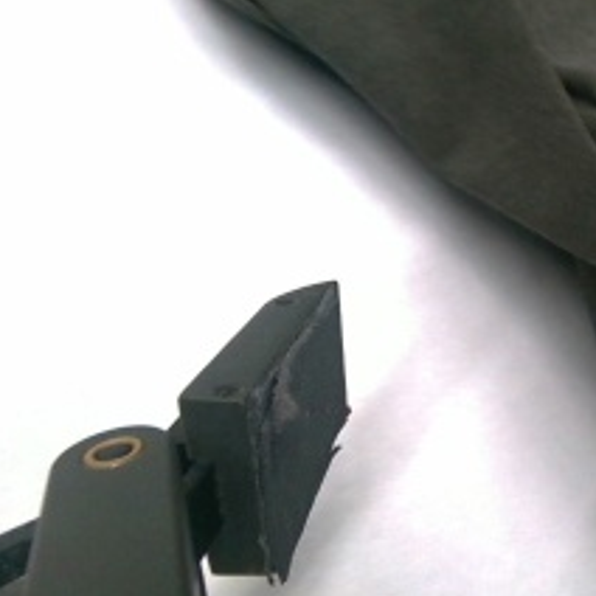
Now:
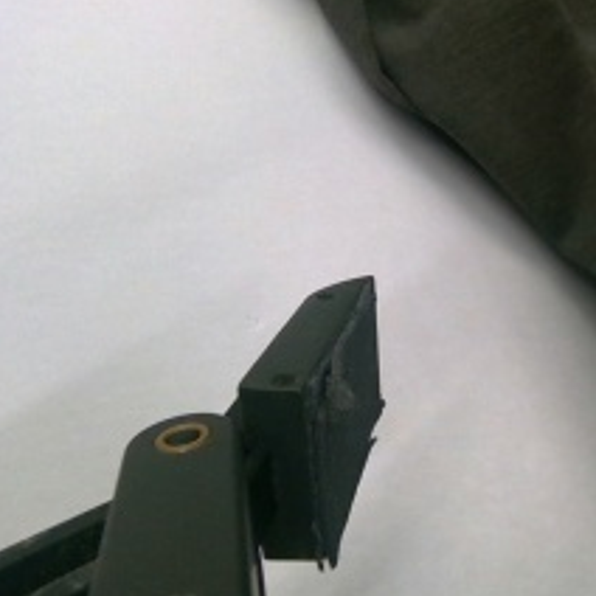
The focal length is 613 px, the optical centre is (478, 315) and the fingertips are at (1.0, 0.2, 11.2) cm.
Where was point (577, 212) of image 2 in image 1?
[469, 125]
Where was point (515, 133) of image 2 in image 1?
[387, 28]
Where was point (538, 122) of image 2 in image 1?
[416, 15]
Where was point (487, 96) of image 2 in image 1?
out of view
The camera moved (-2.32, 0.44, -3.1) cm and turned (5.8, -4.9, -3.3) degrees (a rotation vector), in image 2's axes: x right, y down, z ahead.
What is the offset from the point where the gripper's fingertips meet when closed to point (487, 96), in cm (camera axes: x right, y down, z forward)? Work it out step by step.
Match in image 1: out of view, so can't triangulate
Depth by eye ≈ 21.1 cm
Right of the camera = (x − centre x) × depth ÷ focal length = (487 − 478) × 21.1 ÷ 613 = 0.3 cm
Down from the camera = (y − centre y) × depth ÷ focal length = (96 − 315) × 21.1 ÷ 613 = -7.5 cm
Offset = (right, down, depth) − fingertips = (0.3, -7.5, 21.1) − (1.0, 0.2, 11.2) = (-0.7, -7.7, 9.9) cm
Between the fingers? no
